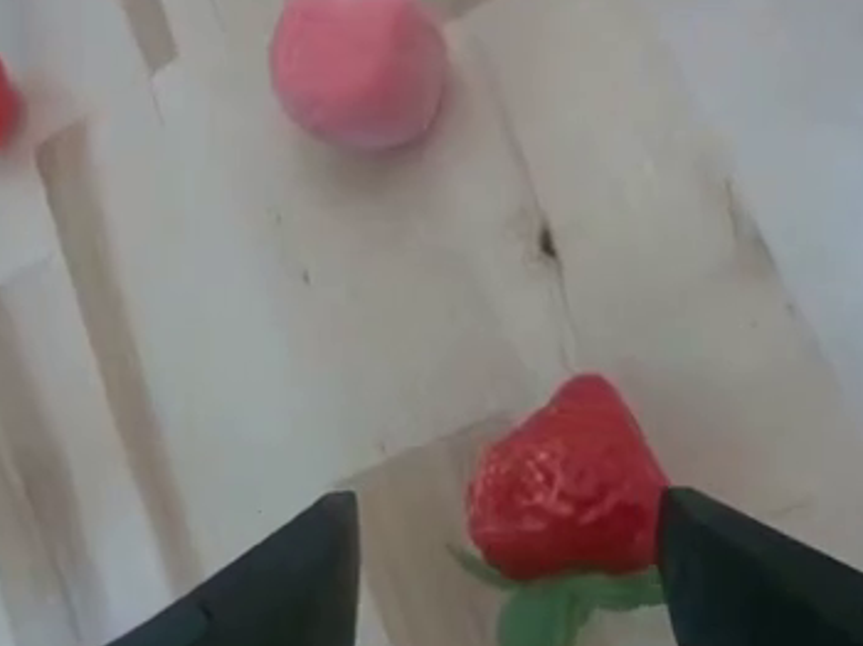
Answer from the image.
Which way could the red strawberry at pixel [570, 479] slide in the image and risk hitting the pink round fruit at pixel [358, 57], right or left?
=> left
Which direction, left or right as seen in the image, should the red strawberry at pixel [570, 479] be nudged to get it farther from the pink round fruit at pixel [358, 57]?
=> right
